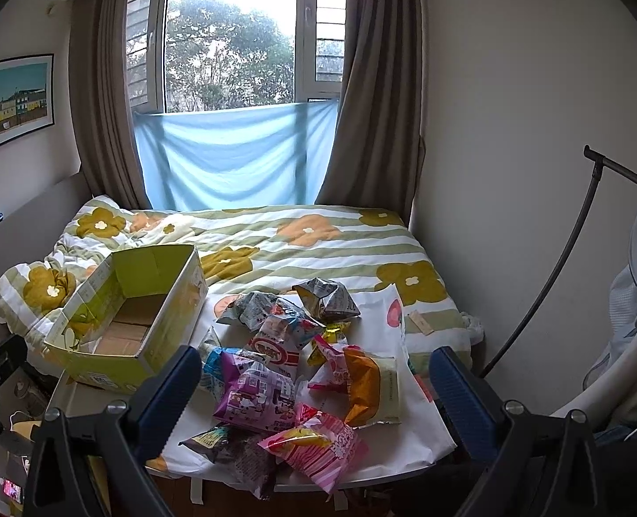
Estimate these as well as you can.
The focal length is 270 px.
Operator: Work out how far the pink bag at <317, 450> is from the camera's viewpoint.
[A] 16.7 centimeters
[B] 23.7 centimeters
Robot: B
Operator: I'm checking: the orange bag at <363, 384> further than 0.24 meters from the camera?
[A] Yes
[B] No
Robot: A
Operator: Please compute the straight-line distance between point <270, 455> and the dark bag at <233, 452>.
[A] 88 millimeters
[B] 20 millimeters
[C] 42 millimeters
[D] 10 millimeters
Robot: C
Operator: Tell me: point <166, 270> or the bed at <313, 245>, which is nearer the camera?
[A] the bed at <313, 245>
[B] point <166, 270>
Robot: B
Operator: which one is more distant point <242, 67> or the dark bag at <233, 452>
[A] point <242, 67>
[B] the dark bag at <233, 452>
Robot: A
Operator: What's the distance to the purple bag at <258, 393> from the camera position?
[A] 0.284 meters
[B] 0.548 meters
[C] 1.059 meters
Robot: A
